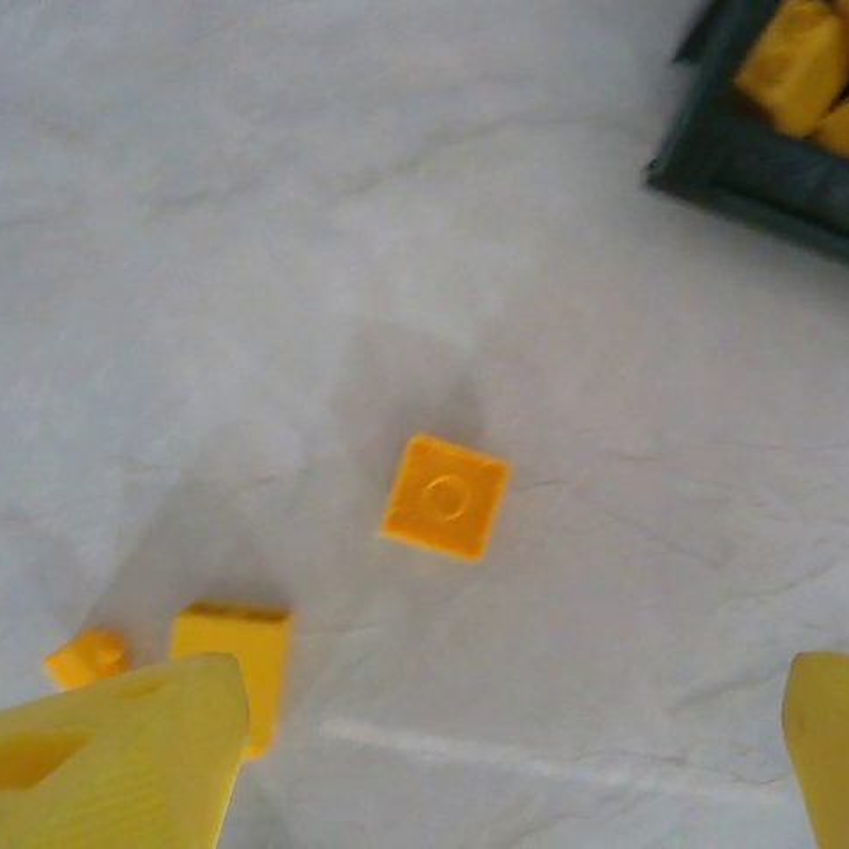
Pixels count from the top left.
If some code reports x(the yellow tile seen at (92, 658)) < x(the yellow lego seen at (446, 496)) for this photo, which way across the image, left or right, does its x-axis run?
Right
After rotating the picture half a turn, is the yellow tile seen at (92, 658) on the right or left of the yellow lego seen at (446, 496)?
Right
